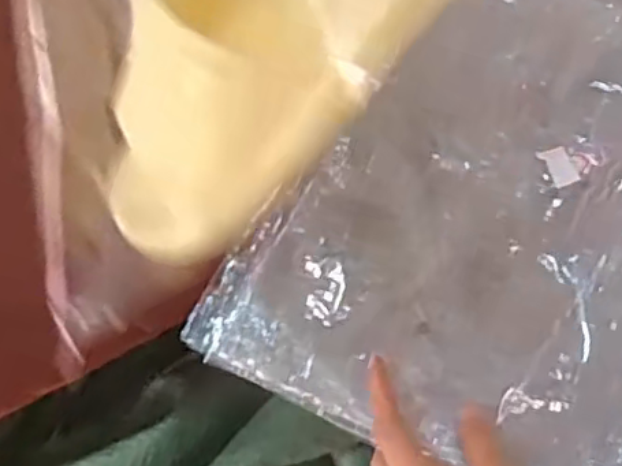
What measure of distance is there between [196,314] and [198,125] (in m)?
0.20

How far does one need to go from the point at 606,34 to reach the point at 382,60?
290 millimetres

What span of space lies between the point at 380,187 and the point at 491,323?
12.0 centimetres

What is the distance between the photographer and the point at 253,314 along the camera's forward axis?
498mm

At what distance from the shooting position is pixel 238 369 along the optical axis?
50.1 cm

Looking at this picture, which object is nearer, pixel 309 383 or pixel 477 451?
pixel 477 451

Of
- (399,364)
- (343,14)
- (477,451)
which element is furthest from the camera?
(399,364)

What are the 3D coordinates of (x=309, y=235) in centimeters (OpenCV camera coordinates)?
(0.2, 0.2, 51.3)

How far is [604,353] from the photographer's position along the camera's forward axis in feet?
1.52

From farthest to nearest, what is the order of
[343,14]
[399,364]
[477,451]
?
[399,364], [477,451], [343,14]

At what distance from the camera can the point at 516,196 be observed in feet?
1.69

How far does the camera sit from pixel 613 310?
1.556 feet

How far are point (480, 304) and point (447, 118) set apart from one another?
0.453ft

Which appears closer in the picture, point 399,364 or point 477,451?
point 477,451

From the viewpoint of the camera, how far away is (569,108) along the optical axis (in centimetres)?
52.5

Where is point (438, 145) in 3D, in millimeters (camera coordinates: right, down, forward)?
(90, -61, 541)

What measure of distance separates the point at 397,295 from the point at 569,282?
112 mm

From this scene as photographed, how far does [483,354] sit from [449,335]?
2.5 centimetres

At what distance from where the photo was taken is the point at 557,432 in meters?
0.45

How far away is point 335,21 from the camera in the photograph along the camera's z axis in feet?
1.04

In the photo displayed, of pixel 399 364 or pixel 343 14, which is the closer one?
pixel 343 14

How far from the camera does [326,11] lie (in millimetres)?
316

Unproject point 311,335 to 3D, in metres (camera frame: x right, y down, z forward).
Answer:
(0.003, 0.063, 0.492)
